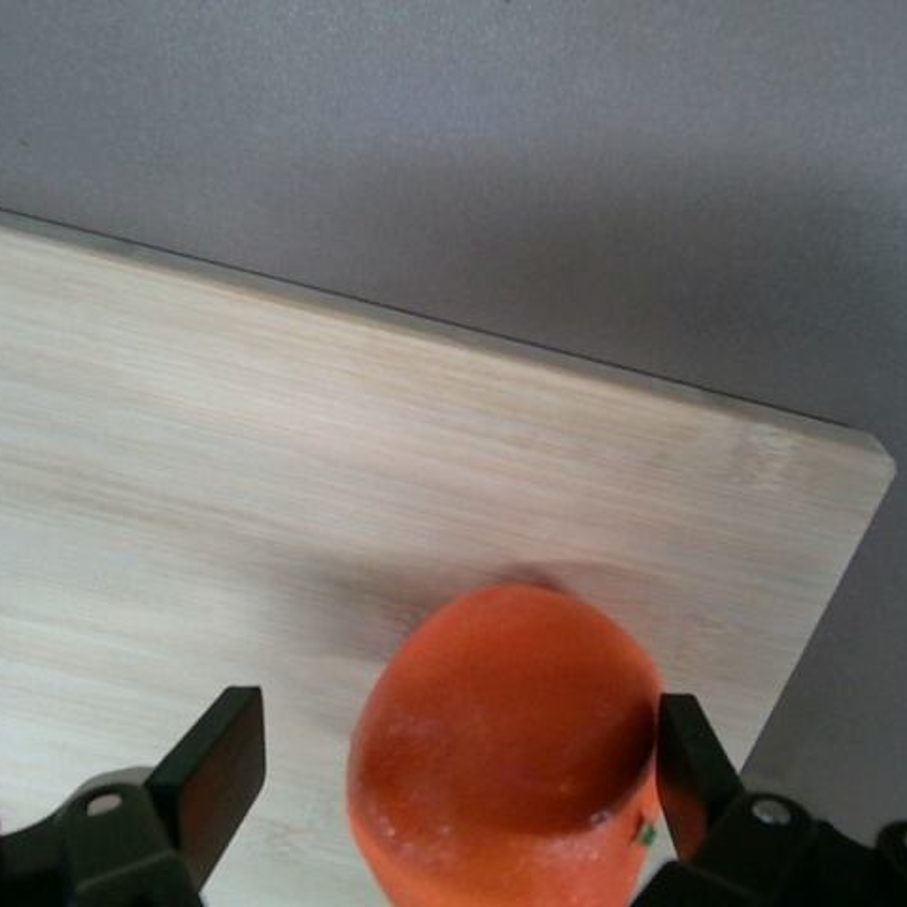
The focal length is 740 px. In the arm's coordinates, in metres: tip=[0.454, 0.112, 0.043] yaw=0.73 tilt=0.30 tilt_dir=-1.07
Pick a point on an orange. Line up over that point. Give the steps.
Orange: at (507, 747)
Spot straight below the gripper: (460, 738)
Gap right in the picture ≈ 0.012 m
Gap up in the picture ≈ 0.020 m
Picture right, in the arm's axes = (cos(yaw), sin(yaw)) = (cos(0.73), sin(0.73)) = (0.745, 0.667)
Picture up, in the arm's axes = (-sin(yaw), cos(yaw)) = (-0.667, 0.745)
Move = gap right · picture right + gap up · picture up = 0.012 · (0.745, 0.667) + 0.020 · (-0.667, 0.745) = (-0.004, 0.023) m
Goal = tip + move = (0.454, 0.112) + (-0.004, 0.023) = (0.450, 0.135) m
Length of the move = √((-0.004)² + 0.023²) = 0.023 m
Lined up before moving (within 0.02 m)? 0.023 ≥ 0.02, so no
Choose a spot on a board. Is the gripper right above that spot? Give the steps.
Board: at (274, 473)
Spot straight below the gripper: (460, 738)
Gap right in the picture ≈ -0.047 m
Gap up in the picture ≈ 0.050 m
Picture right, in the arm's axes = (cos(yaw), sin(yaw)) = (cos(0.73), sin(0.73)) = (0.745, 0.667)
Picture up, in the arm's axes = (-sin(yaw), cos(yaw)) = (-0.667, 0.745)
Move = gap right · picture right + gap up · picture up = -0.047 · (0.745, 0.667) + 0.050 · (-0.667, 0.745) = (-0.068, 0.006) m
Goal = tip + move = (0.454, 0.112) + (-0.068, 0.006) = (0.386, 0.118) m
Length of the move = √((-0.068)² + 0.006²) = 0.068 m
Lined up (within 0.02 m)? 0.068 ≥ 0.02, so no
